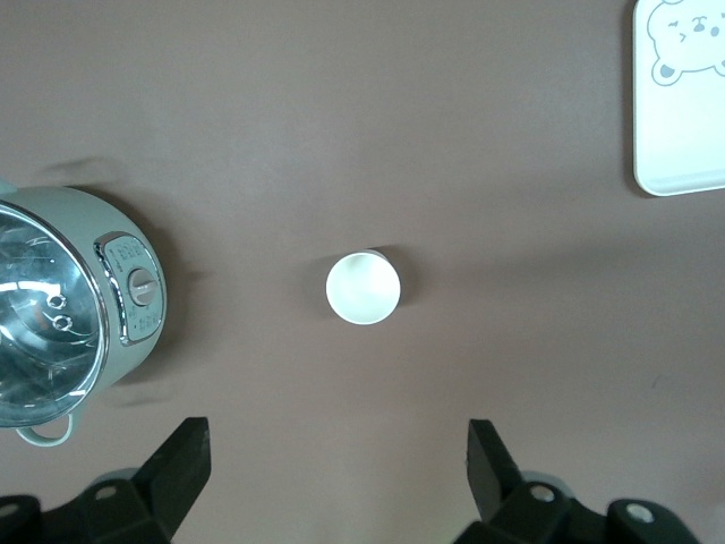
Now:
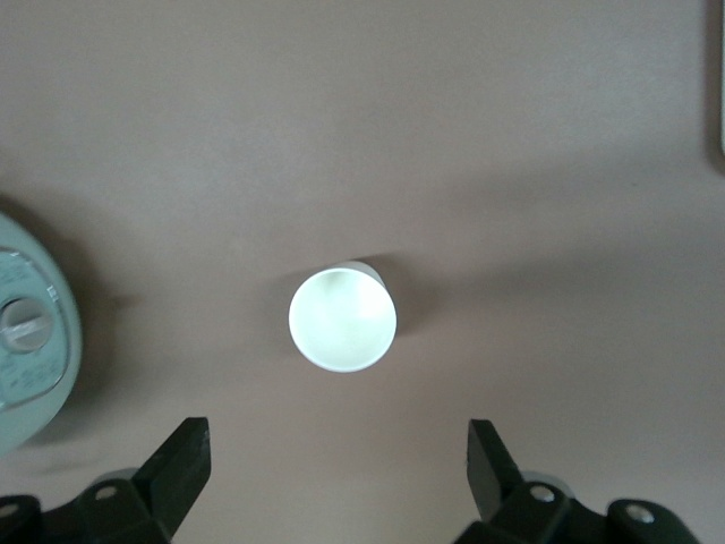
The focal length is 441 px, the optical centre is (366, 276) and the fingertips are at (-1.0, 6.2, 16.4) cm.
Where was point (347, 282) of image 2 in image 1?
[365, 263]
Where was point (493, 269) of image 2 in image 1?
[471, 258]
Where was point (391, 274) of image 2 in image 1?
[396, 259]
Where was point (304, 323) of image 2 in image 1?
[336, 291]
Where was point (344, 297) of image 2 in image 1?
[363, 275]
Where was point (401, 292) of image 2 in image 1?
[404, 272]
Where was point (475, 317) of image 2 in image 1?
[458, 293]
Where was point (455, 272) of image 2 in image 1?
[444, 260]
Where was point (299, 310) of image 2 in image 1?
[333, 282]
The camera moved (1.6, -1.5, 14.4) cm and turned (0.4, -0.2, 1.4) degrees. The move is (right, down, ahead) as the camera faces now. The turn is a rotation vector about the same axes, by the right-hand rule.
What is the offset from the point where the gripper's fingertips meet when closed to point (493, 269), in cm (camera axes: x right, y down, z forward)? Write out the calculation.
Same point in image 1: (471, 258)
Lens distortion: small
With the camera's turn undone = (471, 258) rotated by (-0.4, 0.2, -1.4) degrees = (472, 258)
Shift in x = 472 − 493 = -21 px
Pixels from centre = 472 − 366 = 106 px
Depth = (focal length × move right − pixels from centre × move ahead) / shift = (441 × 1.6 − 106 × 14.4) / (-21) = (705.6 − 1526.4) / (-21) = -820.8 / (-21) = 39.1 cm
Right of the camera = (x − centre x) × depth / focal length = (493 − 366) × 39.1 / 441 = 11.3 cm
Down from the camera = (y − centre y) × depth / focal length = (269 − 276) × 39.1 / 441 = -0.6 cm
Offset = (right, down, depth) − fingertips = (11.3, -0.6, 39.1) − (-1.0, 6.2, 16.4) = (12.3, -6.8, 22.7) cm
If I closed now, would that point be between the fingertips? no
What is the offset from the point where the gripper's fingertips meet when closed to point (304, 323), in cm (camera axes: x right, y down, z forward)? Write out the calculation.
Same point in image 1: (336, 291)
Lens distortion: small
With the camera's turn undone = (336, 291) rotated by (-0.4, 0.2, -1.4) degrees = (338, 295)
Shift in x = 338 − 304 = 34 px
Pixels from centre = 338 − 366 = -28 px
Depth = (focal length × move right − pixels from centre × move ahead) / shift = (441 × 1.6 − (-28) × 14.4) / 34 = (705.6 − (-403.2)) / 34 = 1108.8 / 34 = 32.6 cm
Right of the camera = (x − centre x) × depth / focal length = (304 − 366) × 32.6 / 441 = -4.6 cm
Down from the camera = (y − centre y) × depth / focal length = (323 − 276) × 32.6 / 441 = 3.5 cm
Offset = (right, down, depth) − fingertips = (-4.6, 3.5, 32.6) − (-1.0, 6.2, 16.4) = (-3.6, -2.7, 16.2) cm
If I closed now, would that point be between the fingertips? no
